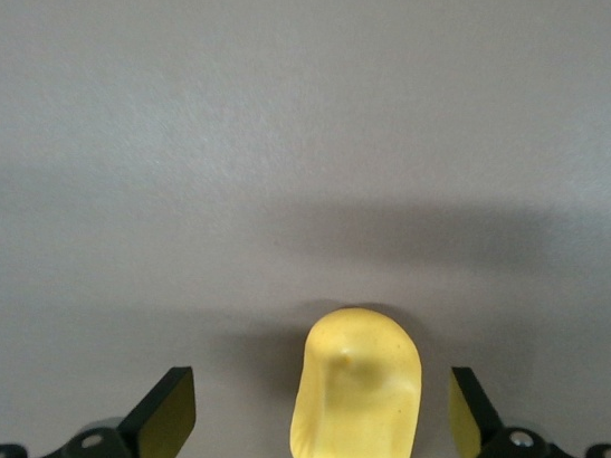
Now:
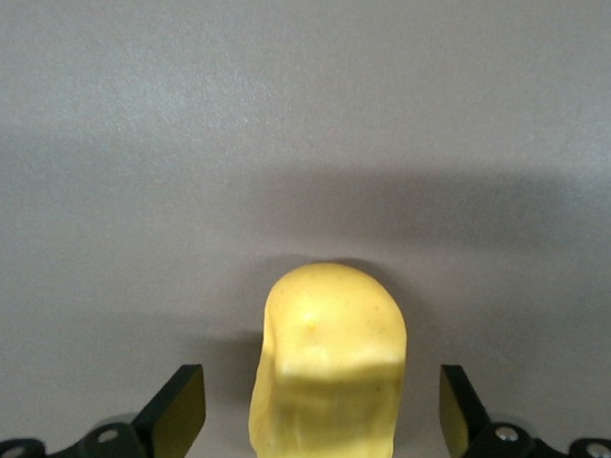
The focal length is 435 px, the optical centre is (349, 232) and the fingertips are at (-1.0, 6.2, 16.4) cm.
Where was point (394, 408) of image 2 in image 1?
[412, 427]
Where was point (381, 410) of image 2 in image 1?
[402, 429]
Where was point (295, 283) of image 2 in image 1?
[333, 324]
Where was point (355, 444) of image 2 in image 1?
[381, 456]
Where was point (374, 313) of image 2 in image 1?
[396, 350]
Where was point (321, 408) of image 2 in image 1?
[352, 427]
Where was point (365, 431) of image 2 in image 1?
[389, 446]
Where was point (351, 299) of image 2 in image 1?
[378, 339]
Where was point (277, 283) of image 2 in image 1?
[317, 323]
